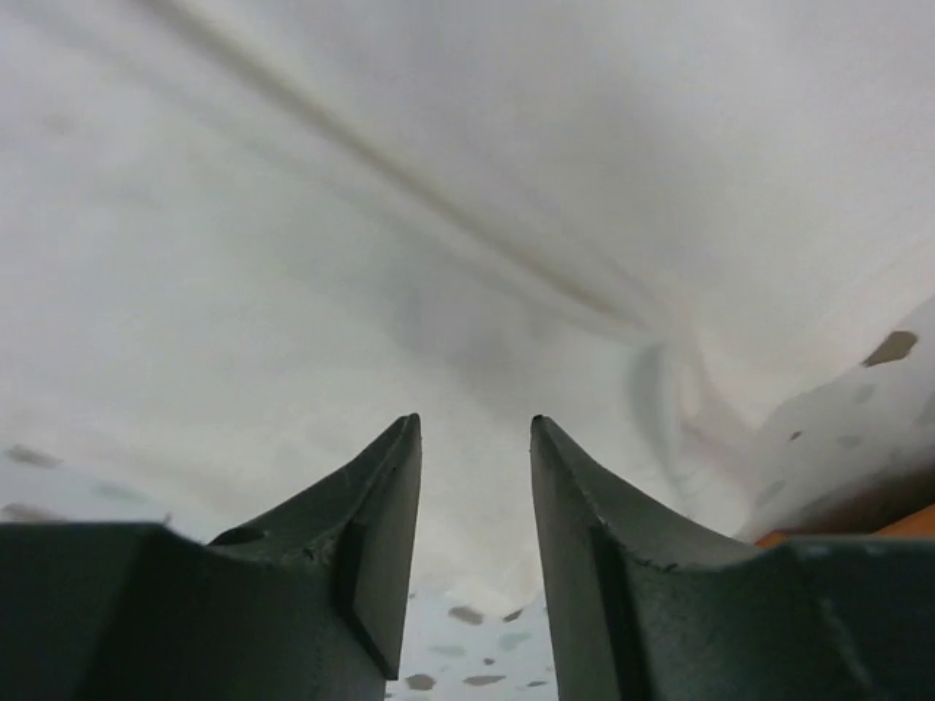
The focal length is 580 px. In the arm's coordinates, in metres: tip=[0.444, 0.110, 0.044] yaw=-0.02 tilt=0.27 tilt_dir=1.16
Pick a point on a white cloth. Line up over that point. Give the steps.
White cloth: at (303, 222)
Going straight down, the gripper lands at: (465, 365)
Offset right in the picture ≈ -0.039 m
Offset up in the picture ≈ 0.046 m
Picture right, in the arm's axes = (cos(yaw), sin(yaw)) = (cos(-0.02), sin(-0.02)) = (1.000, -0.020)
Picture up, in the arm's axes = (-sin(yaw), cos(yaw)) = (0.020, 1.000)
Move = offset right × picture right + offset up × picture up = -0.039 × (1.000, -0.020) + 0.046 × (0.020, 1.000) = (-0.038, 0.047) m
Goal = tip + move = (0.444, 0.110) + (-0.038, 0.047) = (0.406, 0.157) m
Distance to move = √((-0.038)² + 0.047²) = 0.060 m
Lined up before the move (within 0.02 m)? 0.060 ≥ 0.02, so no
